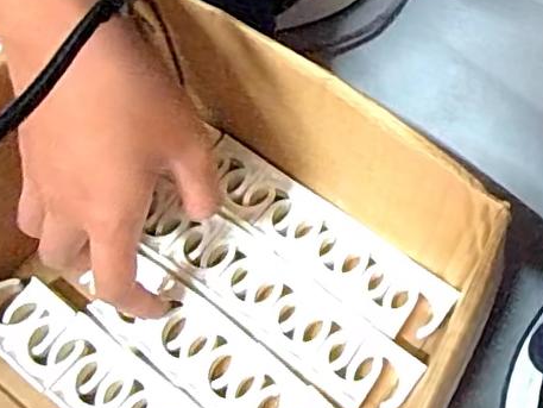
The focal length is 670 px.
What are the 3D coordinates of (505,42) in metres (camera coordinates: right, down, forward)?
(0.161, -0.111, 0.442)

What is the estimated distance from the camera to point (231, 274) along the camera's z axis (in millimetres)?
358

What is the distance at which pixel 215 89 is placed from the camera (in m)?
0.349

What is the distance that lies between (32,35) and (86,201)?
2.69 inches

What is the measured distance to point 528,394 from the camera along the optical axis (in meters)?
0.275

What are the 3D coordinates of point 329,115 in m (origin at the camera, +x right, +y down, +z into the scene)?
(0.027, -0.041, 0.305)

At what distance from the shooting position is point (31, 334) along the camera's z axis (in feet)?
1.167

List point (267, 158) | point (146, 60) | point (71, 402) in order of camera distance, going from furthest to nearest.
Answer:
point (267, 158) > point (71, 402) > point (146, 60)

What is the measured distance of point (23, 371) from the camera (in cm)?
34.7

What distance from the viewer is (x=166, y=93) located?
261 millimetres

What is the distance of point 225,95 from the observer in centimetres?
35.0

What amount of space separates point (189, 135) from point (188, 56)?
0.074 metres

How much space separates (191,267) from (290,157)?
0.258ft

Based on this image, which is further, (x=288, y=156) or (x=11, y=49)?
(x=288, y=156)

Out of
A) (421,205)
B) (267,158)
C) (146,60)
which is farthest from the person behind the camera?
(267,158)

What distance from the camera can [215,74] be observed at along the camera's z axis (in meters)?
0.337

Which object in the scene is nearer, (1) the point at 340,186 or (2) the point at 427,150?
(2) the point at 427,150

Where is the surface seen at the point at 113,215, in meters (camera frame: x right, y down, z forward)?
(-0.064, 0.005, 0.279)

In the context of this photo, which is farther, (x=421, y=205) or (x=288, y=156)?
(x=288, y=156)

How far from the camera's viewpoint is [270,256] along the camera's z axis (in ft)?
1.187

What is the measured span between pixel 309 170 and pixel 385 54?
4.92 inches

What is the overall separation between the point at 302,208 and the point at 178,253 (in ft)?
0.234

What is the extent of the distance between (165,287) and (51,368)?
6.7cm
